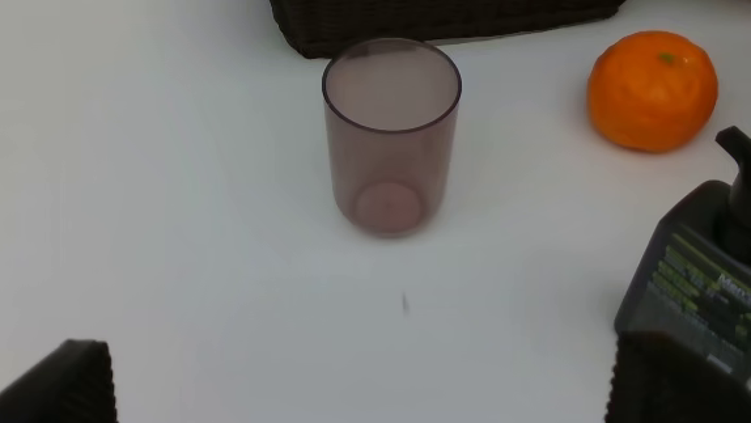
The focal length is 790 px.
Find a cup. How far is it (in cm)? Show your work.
Pixel: (391, 89)
Edge pixels: (391, 38), (391, 235)
Apparent size = 235 - 38 = 197 px
True size ≈ 10.9 cm
Depth = focal length * true size / apparent size = 790 * 10.9 / 197 = 43.7 cm
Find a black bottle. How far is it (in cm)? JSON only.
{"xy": [688, 292], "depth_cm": 34.7}
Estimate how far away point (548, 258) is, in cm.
44.5
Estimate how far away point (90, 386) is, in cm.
10.4
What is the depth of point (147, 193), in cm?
48.4
